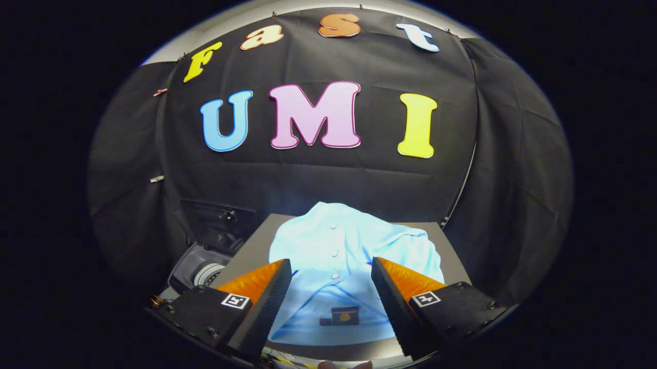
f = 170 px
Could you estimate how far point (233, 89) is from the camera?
20.7 inches
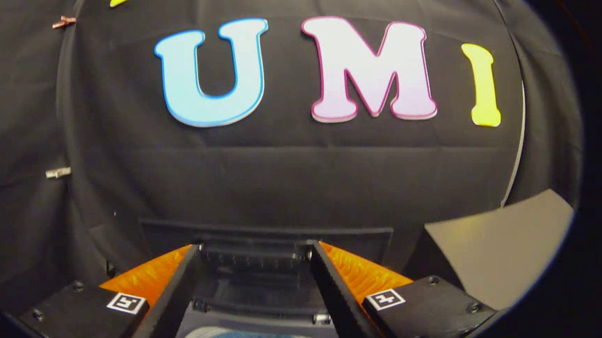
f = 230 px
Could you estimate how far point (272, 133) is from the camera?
21.8 inches
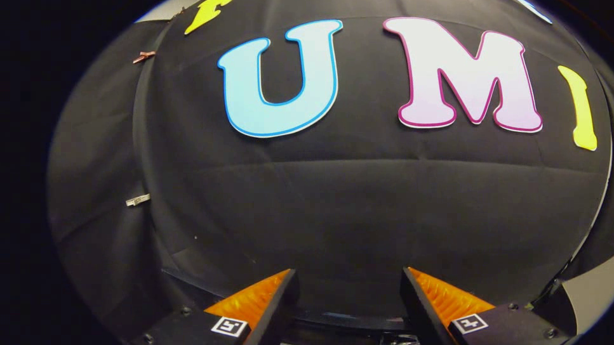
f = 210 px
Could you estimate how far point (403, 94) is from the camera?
13.6 inches
